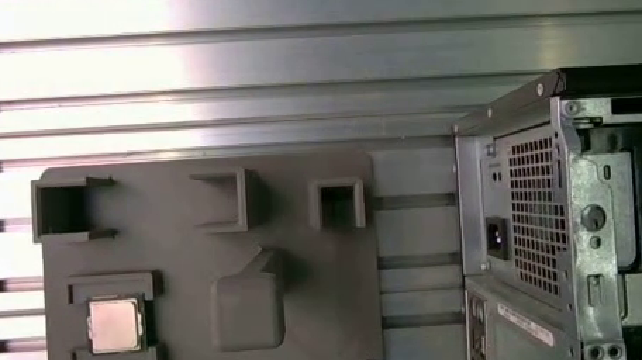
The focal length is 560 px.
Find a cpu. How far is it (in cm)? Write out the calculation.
Position in the image: (114, 324)
Opposite edges: (87, 327), (143, 323)
Size in pixels = sqrt((143 - 87)^2 + (327 - 323)^2) = 56 px
Actual size ≈ 3.5 cm
Depth = focal length * actual size / size in pixels = 560 * 3.5 / 56 = 35.0 cm
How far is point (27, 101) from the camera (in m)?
0.38
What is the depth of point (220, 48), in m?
0.38
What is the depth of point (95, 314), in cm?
34.9
